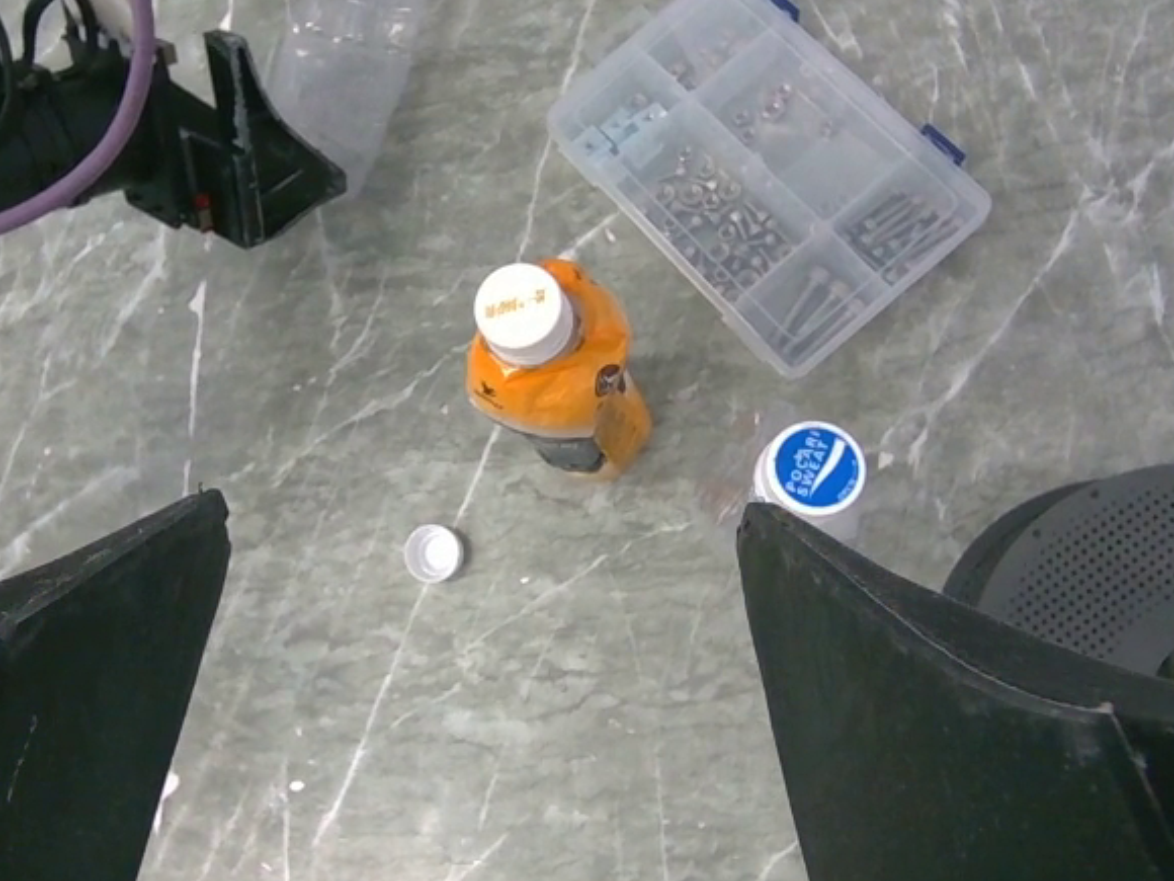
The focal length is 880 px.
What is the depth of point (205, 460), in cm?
53.7
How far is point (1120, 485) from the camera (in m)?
0.38
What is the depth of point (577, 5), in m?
0.54
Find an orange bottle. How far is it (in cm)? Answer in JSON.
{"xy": [551, 387], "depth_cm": 30.5}
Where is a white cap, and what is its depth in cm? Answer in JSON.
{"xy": [523, 312], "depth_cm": 28.4}
